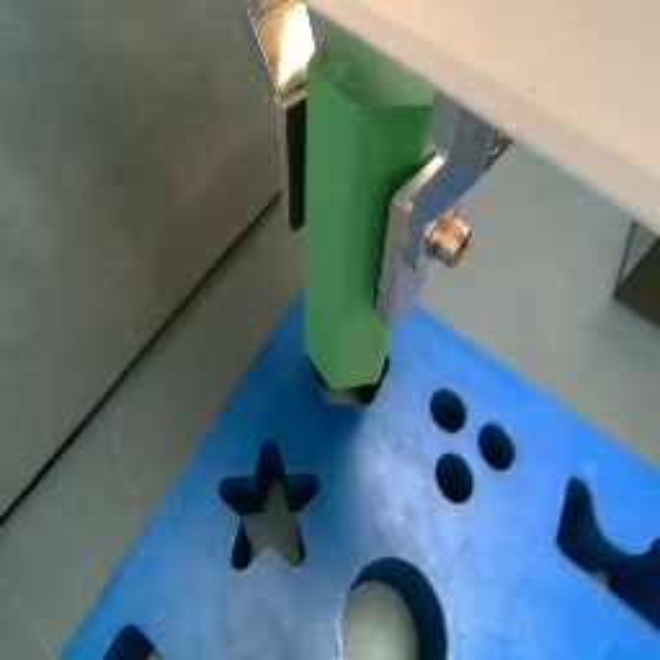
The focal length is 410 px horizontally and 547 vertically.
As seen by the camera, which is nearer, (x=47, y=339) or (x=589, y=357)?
(x=47, y=339)

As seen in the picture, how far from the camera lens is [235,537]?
0.578 feet

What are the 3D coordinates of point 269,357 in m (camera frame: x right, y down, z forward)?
(-0.028, 0.010, 0.215)

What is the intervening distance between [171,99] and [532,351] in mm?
281

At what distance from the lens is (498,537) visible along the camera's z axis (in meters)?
0.181

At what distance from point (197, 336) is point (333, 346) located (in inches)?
5.51

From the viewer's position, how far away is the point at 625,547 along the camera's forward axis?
0.181 meters

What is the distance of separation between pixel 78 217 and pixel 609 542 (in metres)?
0.307

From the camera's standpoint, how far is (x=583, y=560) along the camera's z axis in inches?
7.96

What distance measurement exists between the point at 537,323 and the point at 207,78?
0.895ft

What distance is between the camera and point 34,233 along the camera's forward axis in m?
0.223

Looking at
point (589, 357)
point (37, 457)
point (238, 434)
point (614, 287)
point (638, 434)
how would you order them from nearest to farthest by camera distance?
1. point (238, 434)
2. point (37, 457)
3. point (638, 434)
4. point (589, 357)
5. point (614, 287)

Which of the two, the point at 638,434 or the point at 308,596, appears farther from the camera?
the point at 638,434

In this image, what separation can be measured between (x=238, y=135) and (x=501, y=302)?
21.9cm

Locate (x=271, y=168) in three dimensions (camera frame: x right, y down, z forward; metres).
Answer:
(-0.040, -0.099, 0.325)

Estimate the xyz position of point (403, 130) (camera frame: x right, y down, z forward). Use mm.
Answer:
(23, -43, 114)

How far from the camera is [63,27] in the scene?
0.752ft

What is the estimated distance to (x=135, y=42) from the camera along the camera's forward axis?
0.834 feet

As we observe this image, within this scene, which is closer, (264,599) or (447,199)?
(447,199)

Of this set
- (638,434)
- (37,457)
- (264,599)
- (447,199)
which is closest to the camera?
(447,199)

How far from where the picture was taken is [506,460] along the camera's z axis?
0.674ft

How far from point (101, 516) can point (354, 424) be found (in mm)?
148

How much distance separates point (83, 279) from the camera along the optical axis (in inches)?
9.45
